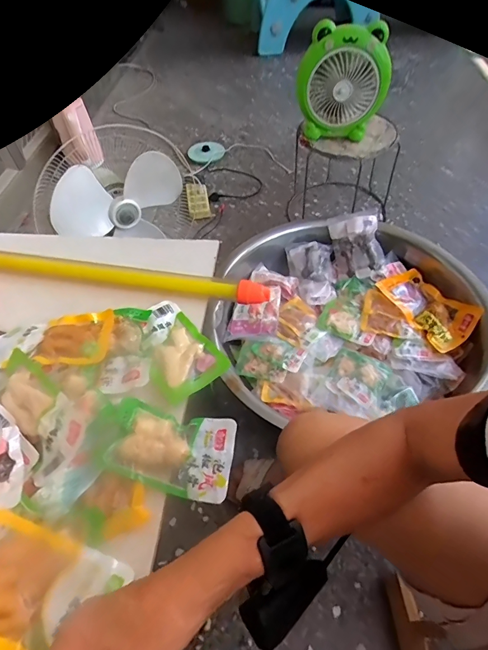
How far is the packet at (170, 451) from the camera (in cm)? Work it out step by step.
Edge pixels: (106, 417), (235, 443)
Actual span: about 12.8 cm
Span in pixels = sqrt((235 - 106)^2 + (443 - 417)^2) = 132 px
Focal length: about 390 px
Depth = focal length * actual span / span in pixels = 390 * 12.8 / 132 = 37.8 cm
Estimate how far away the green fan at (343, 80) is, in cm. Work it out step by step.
Edge pixels: (353, 23), (353, 141)
Actual span: about 31.7 cm
Span in pixels = 141 - 23 = 118 px
Depth = focal length * actual span / span in pixels = 390 * 31.7 / 118 = 104.8 cm
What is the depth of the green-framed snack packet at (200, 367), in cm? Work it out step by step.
Edge pixels: (175, 313), (229, 367)
Actual span: about 9.2 cm
Span in pixels = sqrt((229 - 175)^2 + (367 - 313)^2) = 76 px
Depth = focal length * actual span / span in pixels = 390 * 9.2 / 76 = 47.2 cm
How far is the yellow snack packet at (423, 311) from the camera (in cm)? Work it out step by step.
Edge pixels: (390, 276), (461, 345)
Actual span: about 24.0 cm
Span in pixels = sqrt((461 - 390)^2 + (345 - 276)^2) = 99 px
Depth = focal length * actual span / span in pixels = 390 * 24.0 / 99 = 94.5 cm
